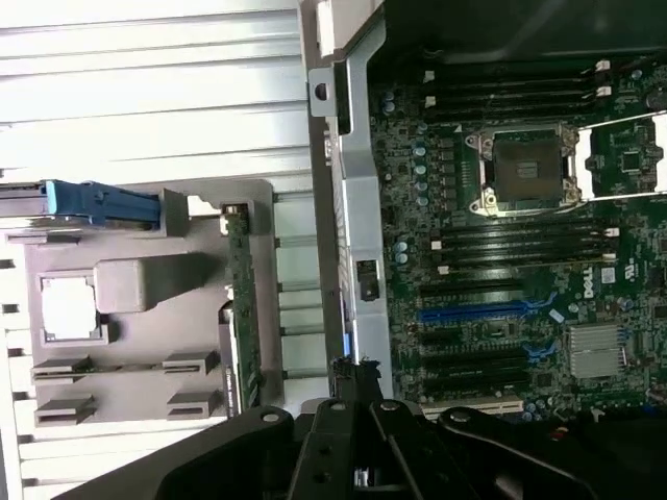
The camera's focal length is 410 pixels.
camera range to the point at (554,307) - 13.8 inches.
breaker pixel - No breaker in this image.
motherboard (x, y) - (501,260)
estimated 3D distance, the point at (418,163) to the point at (300,338) - 7.2 inches.
